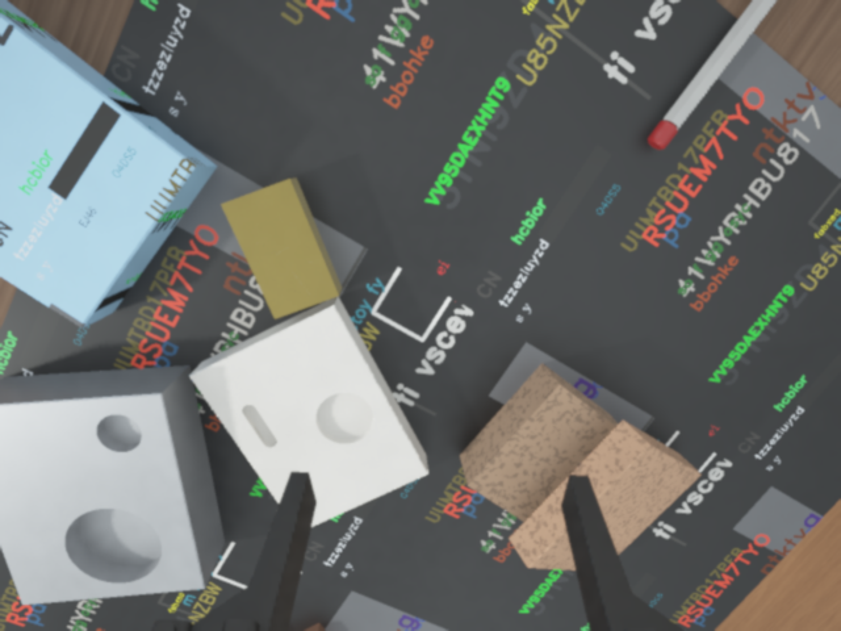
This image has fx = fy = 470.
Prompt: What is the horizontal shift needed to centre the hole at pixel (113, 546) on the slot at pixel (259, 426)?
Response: 81 mm

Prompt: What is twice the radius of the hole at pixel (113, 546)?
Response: 40 mm

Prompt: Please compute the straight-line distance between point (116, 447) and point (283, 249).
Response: 108 mm

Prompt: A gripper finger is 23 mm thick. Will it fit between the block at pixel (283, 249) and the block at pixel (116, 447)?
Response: Yes

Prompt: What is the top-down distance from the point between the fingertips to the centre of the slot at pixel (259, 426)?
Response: 74 mm

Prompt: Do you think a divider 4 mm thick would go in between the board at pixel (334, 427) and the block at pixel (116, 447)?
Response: Yes

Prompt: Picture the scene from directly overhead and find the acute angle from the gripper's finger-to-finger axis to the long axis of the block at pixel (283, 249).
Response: 71 deg

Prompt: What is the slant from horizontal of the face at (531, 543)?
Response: 63 deg

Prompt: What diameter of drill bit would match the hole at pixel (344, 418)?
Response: 26 mm

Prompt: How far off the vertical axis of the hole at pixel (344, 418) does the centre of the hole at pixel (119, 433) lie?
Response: 89 mm

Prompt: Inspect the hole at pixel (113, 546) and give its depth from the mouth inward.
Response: 10 mm

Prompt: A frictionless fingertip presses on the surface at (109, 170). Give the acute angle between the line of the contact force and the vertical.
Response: 0 deg

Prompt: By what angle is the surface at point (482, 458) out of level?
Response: 89 deg

